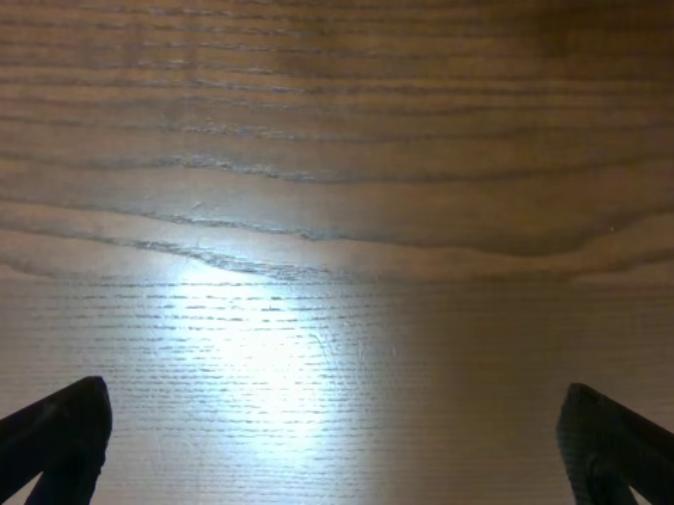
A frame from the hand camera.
> Work out how far point 466,46 is from the camera's viewpoint. Give it in centimetres.
about 17.5 cm
> Work out how far point 77,62 is from the camera's viewpoint. Give it in centimetres.
about 17.2 cm
> Work out how far point 230,83 is from the camera's viewpoint. Give it in centimetres.
about 17.7 cm
